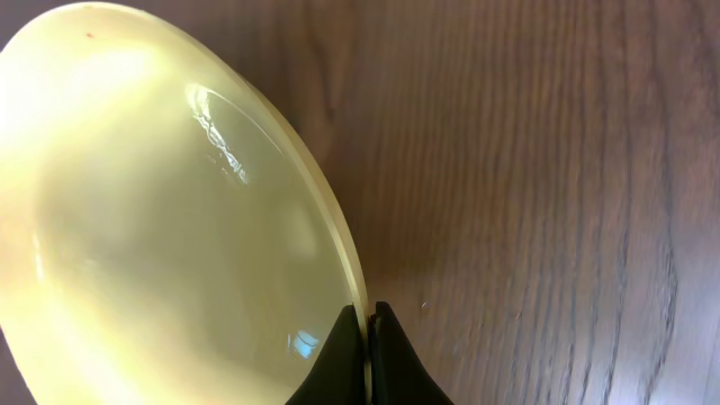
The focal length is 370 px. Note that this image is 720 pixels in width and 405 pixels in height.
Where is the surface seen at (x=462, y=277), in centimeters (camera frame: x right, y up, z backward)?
(5.1, -3.6, -17.4)

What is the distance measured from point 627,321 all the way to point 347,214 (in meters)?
0.134

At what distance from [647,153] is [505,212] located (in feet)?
0.200

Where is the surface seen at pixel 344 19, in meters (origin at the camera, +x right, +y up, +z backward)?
(-0.007, 0.101, -0.202)

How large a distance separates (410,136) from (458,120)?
0.97 inches

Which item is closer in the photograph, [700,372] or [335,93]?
[700,372]

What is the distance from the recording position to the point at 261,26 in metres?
0.220

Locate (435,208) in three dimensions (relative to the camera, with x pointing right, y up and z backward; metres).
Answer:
(0.039, -0.004, -0.180)

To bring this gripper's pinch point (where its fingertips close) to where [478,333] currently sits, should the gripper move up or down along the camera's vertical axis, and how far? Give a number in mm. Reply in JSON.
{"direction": "down", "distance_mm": 27}

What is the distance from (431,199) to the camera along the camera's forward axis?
0.593 feet

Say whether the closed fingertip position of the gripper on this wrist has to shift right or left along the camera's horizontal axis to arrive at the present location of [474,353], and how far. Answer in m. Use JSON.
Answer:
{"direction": "right", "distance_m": 0.055}

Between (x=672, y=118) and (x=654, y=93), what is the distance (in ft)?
0.041

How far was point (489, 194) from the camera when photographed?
0.564ft

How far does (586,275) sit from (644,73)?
89 millimetres

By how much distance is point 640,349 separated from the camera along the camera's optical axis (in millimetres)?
149

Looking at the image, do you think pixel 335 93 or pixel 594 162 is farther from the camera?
pixel 335 93

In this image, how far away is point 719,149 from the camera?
0.144 meters

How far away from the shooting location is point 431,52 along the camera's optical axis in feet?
0.606

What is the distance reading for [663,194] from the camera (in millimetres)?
149

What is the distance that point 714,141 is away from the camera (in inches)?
5.70

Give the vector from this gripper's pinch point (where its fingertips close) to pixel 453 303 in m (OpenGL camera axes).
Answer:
(0.047, -0.014, -0.080)

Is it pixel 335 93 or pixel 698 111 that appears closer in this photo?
pixel 698 111

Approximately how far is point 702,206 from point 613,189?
3.1 centimetres

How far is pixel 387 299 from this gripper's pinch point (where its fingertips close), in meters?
0.094

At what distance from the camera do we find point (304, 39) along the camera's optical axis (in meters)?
0.209
